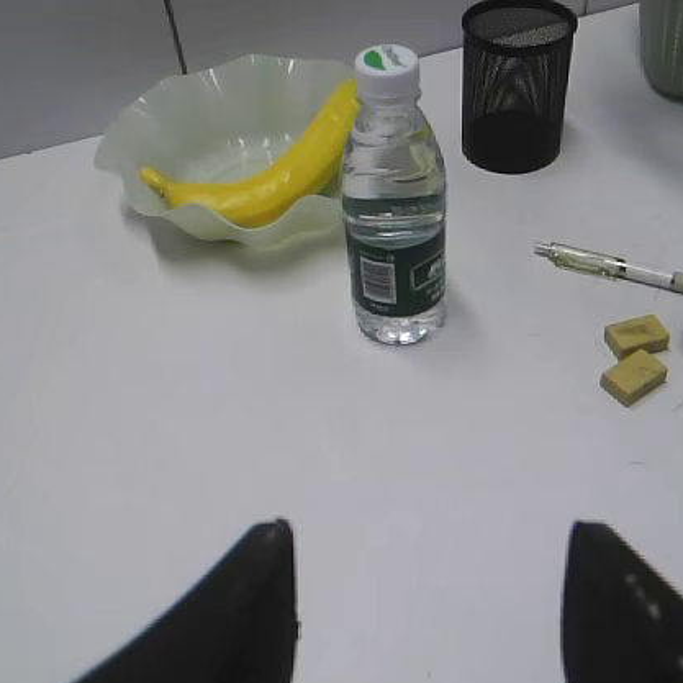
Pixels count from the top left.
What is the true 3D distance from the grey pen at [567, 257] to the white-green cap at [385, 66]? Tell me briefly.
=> The distance is about 20.4 centimeters.
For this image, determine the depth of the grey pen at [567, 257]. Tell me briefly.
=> 53.6 centimeters or so.
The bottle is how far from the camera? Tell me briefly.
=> It's about 41.5 centimeters away.
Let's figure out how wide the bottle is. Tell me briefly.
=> Approximately 5.4 centimeters.
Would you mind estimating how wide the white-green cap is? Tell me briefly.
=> roughly 2.9 centimeters
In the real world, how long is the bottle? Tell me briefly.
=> 17.0 centimeters end to end.
